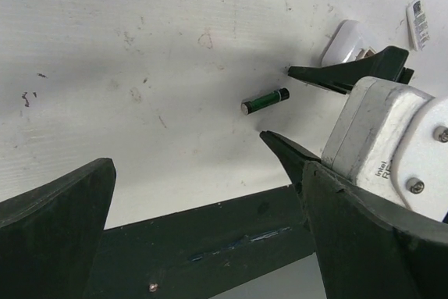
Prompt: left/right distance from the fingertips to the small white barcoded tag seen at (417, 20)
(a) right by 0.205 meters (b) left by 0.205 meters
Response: (a)

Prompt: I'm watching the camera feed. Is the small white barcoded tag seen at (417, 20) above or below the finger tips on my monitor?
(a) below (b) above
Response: (b)

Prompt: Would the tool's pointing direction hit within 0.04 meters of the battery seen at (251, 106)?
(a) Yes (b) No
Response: (b)

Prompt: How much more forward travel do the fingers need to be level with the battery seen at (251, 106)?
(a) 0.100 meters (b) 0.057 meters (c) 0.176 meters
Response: (a)

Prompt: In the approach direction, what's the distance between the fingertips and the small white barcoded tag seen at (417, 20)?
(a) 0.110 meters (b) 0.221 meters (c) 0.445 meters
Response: (b)

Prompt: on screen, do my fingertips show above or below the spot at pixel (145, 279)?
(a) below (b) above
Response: (b)

